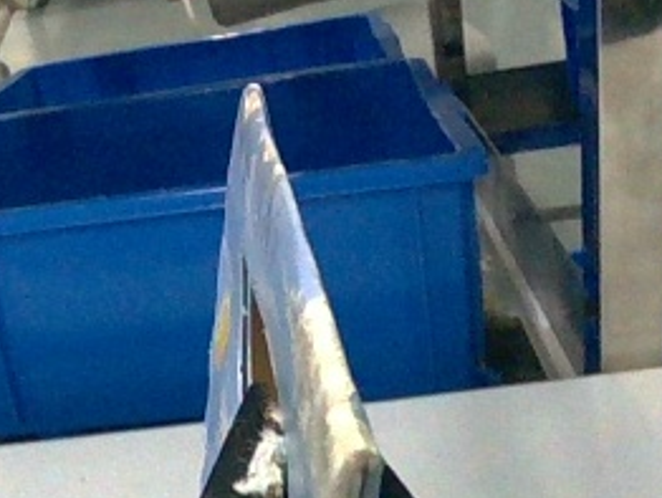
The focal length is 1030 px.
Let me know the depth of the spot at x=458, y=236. 664 millimeters.
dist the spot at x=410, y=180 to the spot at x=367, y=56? 512 millimeters.
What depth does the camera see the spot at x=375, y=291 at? 677 millimeters.
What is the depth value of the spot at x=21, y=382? 697 millimeters.
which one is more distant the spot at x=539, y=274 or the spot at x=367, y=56 The spot at x=367, y=56.
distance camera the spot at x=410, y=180 638 millimeters.
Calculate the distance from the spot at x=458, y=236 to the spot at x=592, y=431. 145 millimeters.
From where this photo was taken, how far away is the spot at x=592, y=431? 590 millimeters.
